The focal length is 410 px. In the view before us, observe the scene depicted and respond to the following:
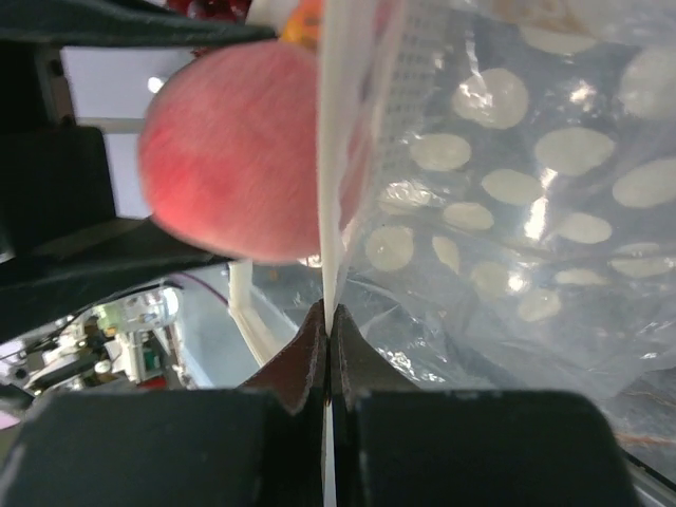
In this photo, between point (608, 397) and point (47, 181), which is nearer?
point (47, 181)

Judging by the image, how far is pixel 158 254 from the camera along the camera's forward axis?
14.3 centimetres

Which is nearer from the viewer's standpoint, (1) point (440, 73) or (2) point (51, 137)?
(2) point (51, 137)

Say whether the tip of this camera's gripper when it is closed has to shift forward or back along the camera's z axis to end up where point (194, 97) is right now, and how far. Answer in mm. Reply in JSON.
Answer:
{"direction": "back", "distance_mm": 29}

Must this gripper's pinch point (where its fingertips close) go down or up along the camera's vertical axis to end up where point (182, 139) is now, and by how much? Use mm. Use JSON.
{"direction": "up", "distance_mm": 55}

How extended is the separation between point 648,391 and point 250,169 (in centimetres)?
29.3

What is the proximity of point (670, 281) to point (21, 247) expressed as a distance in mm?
328

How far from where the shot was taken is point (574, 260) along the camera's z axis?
0.898 feet

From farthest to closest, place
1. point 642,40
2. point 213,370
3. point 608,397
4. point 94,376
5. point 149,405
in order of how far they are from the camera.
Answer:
point 94,376
point 213,370
point 608,397
point 642,40
point 149,405

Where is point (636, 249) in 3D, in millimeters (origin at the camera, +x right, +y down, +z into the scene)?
(184, -3, 250)

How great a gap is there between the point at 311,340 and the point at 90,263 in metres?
0.082

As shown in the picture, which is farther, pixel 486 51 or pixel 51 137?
pixel 486 51

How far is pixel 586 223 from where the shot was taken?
0.262m

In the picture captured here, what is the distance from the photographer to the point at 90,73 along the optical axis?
2.348 ft

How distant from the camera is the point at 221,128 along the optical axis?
121 millimetres

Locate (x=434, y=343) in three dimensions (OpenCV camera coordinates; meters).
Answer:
(0.092, 0.083, 0.385)

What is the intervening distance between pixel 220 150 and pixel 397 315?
309mm

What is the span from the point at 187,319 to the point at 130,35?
0.928m

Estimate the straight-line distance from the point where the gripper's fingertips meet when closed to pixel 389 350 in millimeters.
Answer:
288

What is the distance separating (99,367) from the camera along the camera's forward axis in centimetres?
135.3

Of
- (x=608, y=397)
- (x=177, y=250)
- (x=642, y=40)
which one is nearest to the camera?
(x=177, y=250)

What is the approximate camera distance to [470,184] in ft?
1.005

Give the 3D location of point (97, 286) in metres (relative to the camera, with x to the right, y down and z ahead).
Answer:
(-0.079, 0.011, 0.136)

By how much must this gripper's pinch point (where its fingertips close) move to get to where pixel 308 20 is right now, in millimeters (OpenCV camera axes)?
(-15, -162, 99)

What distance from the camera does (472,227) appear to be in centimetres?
31.7

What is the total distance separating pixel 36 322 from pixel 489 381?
0.335 metres

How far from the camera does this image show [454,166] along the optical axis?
30.9 cm
